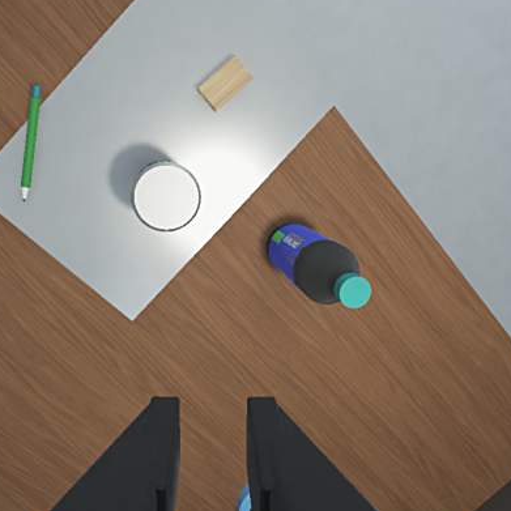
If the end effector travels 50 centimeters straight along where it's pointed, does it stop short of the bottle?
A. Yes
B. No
B
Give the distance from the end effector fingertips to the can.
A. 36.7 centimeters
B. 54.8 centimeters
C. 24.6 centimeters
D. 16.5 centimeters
A
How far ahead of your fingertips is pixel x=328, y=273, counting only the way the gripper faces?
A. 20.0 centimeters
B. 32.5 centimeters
B
